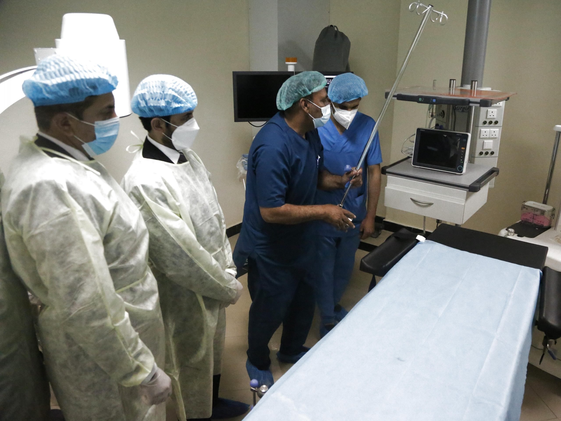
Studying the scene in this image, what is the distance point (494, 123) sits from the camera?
87.6 inches

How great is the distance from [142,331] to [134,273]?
20cm

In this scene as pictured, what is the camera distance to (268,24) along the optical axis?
306cm

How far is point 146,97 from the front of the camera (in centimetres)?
132

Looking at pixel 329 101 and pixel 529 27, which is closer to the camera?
pixel 329 101

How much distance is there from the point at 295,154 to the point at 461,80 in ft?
3.89

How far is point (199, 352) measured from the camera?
5.11 feet

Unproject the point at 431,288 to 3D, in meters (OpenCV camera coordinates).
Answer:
(0.49, 0.25, 1.37)

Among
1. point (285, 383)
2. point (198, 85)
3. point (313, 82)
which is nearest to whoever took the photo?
point (285, 383)

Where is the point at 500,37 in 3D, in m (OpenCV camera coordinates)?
(1.39, -1.09, 2.68)

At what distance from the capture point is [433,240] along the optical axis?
1.72m

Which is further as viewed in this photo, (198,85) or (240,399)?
(198,85)

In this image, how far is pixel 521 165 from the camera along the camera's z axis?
281 centimetres

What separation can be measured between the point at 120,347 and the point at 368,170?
1.64 m

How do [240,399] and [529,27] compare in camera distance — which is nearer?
[240,399]

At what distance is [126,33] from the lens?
2.49 metres

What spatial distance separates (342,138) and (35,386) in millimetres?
1703

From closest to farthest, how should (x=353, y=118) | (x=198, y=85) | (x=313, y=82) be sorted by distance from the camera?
(x=313, y=82)
(x=353, y=118)
(x=198, y=85)

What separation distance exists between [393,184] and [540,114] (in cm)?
125

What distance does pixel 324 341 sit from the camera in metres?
1.15

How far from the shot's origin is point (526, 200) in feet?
8.90

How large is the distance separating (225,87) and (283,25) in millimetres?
613

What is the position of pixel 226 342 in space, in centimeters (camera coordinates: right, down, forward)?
(-29, 72, 230)
